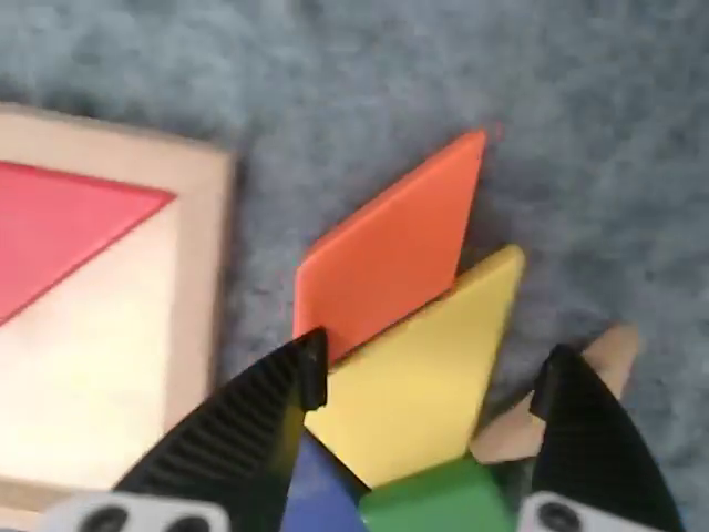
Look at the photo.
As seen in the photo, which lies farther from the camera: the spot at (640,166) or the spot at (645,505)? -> The spot at (640,166).
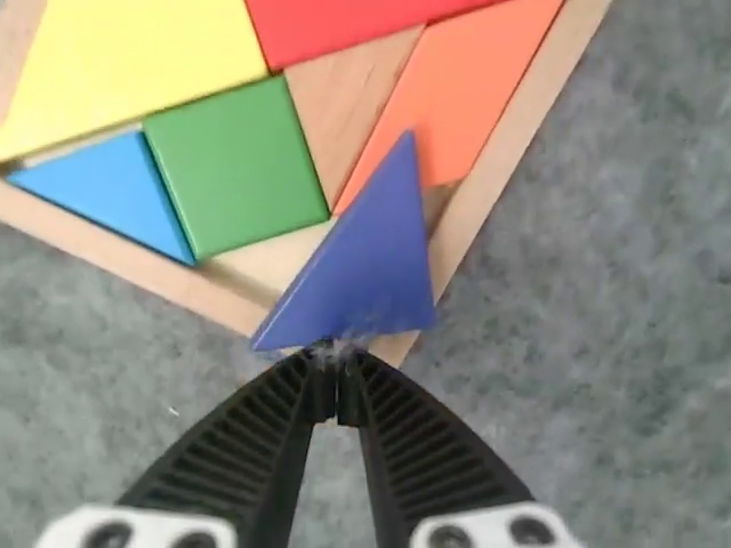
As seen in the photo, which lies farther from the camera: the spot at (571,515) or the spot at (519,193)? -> The spot at (571,515).
